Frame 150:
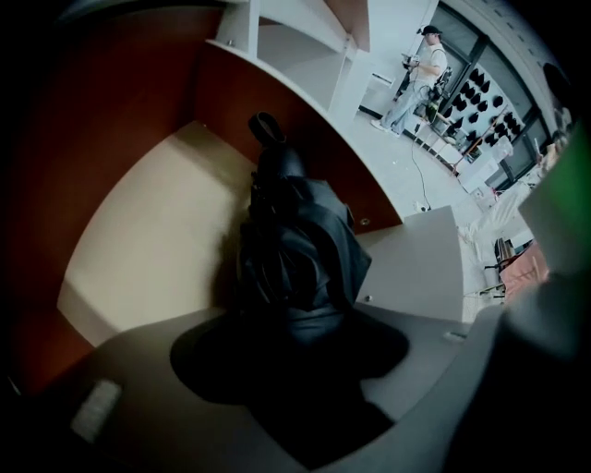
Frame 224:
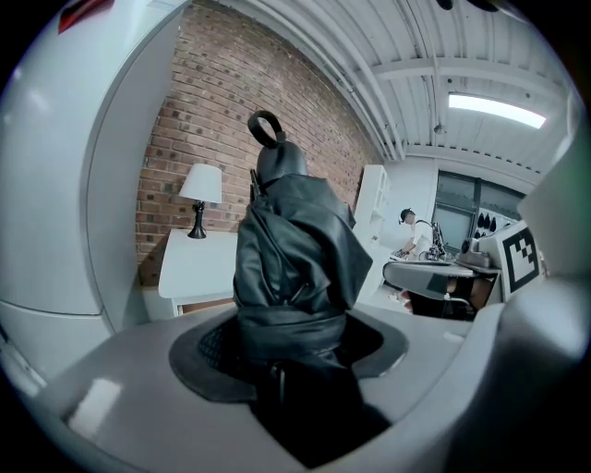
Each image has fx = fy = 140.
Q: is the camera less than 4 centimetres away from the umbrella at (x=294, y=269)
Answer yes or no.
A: no
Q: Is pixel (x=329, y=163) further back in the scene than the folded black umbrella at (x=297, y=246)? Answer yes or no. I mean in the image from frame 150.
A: yes
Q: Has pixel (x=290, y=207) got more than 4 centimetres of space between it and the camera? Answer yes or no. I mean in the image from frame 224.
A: yes
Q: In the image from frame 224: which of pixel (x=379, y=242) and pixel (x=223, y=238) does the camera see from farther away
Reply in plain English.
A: Pixel (x=379, y=242) is the more distant one.
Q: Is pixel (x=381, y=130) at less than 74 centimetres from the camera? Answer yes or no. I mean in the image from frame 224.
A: no
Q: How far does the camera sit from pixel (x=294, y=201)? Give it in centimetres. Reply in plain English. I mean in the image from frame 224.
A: Looks like 8.5 centimetres.
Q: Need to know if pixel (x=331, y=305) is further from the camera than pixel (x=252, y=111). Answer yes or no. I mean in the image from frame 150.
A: no
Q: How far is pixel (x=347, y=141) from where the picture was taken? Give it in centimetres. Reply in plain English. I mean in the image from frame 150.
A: 10.1 centimetres or so.
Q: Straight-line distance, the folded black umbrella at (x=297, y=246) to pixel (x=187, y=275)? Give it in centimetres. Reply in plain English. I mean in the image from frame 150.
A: My estimate is 10.8 centimetres.
